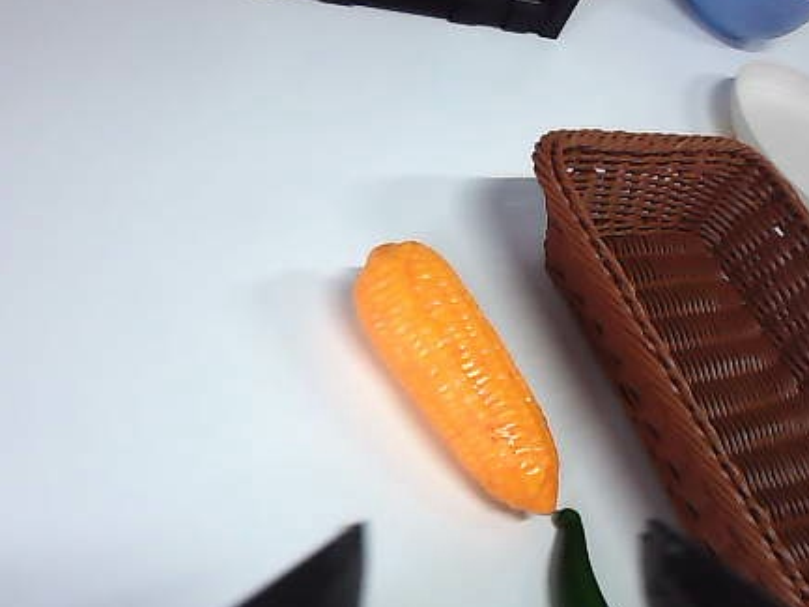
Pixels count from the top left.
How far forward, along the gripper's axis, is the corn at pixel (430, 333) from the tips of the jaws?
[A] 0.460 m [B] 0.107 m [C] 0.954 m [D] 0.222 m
[D]
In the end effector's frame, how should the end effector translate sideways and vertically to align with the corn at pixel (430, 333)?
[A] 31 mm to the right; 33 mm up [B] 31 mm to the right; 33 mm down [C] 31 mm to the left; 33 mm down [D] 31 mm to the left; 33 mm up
[C]
